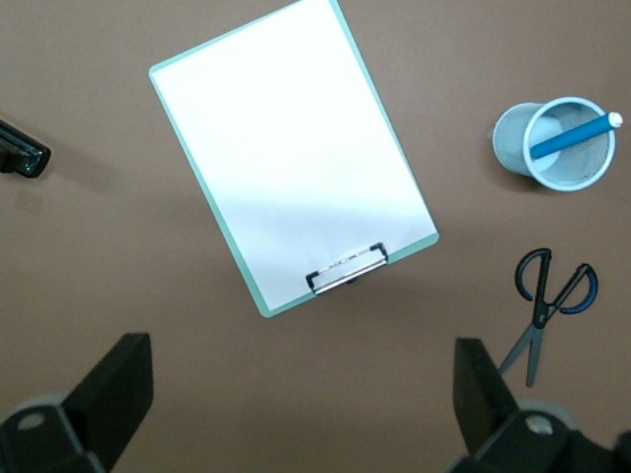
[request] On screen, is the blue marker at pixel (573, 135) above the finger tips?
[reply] yes
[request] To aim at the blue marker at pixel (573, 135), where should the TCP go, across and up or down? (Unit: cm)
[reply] right 24.0, up 4.7
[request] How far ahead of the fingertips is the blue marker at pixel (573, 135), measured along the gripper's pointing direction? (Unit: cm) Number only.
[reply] 34.3
